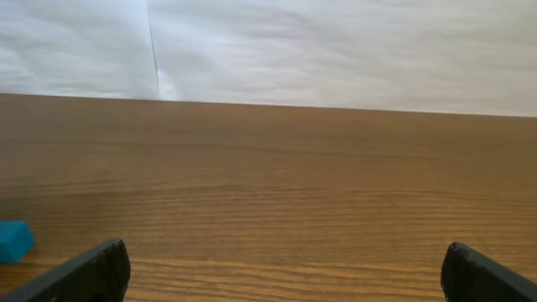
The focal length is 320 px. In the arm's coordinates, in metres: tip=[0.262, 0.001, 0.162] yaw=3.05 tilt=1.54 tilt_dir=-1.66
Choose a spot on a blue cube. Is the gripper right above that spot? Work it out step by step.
Blue cube: pixel (6, 241)
Where the gripper would land: below the image
Error right in the image ~ -0.247 m
Error up in the image ~ 0.138 m
Image right, in the arm's axes = (cos(yaw), sin(yaw)) = (cos(3.05), sin(3.05)) = (-0.996, 0.091)
Image up, in the arm's axes = (-sin(yaw), cos(yaw)) = (-0.091, -0.996)
Move = error right * image right + error up * image up = -0.247 * (-0.996, 0.091) + 0.138 * (-0.091, -0.996) = (0.233, -0.160) m
Target = tip + move = (0.262, 0.001) + (0.233, -0.160) = (0.495, -0.159) m
Length of the move = sqrt(0.233**2 + (-0.160)**2) = 0.283 m
Lined up (within 0.02 m)? 0.283 >= 0.02, so no
